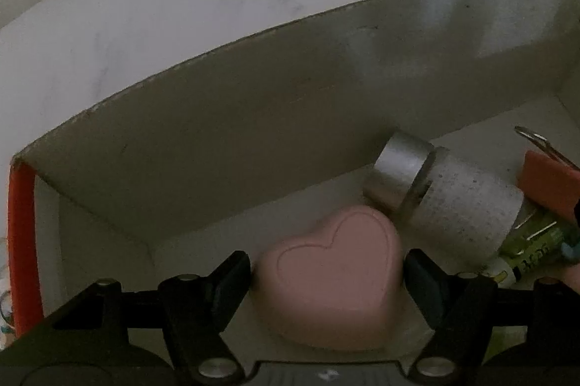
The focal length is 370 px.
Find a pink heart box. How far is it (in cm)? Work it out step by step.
Position in the image: (326, 288)
Edges: (253, 278), (401, 278)
Span in the image = 401 − 253 = 148 px
Real span ≈ 5.0 cm
Distance from the camera = focal length × real span / span in the image = 370 × 5.0 / 148 = 12.5 cm
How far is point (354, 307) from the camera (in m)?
0.11
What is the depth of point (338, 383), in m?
0.06
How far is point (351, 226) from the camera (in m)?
0.13
